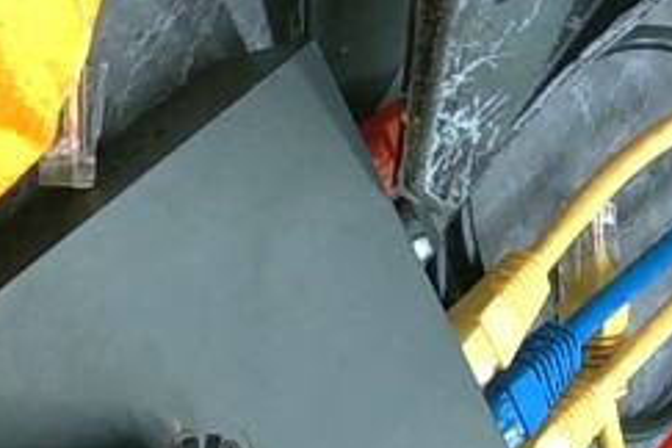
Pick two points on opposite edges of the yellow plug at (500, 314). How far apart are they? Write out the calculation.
Actual size ≈ 1.4 cm
Edge pixels: (474, 288), (523, 337)
Size in the image = √((523 - 474)² + (337 - 288)²) = 69 px
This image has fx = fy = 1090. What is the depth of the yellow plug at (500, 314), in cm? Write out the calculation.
Depth = focal length · actual size / size in the image = 1090 · 1.4 / 69 = 22.1 cm
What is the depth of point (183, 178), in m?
0.15
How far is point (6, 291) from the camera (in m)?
0.14
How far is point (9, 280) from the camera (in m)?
0.14
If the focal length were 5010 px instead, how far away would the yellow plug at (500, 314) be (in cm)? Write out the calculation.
Depth = focal length · actual size / size in the image = 5010 · 1.4 / 69 = 101.7 cm
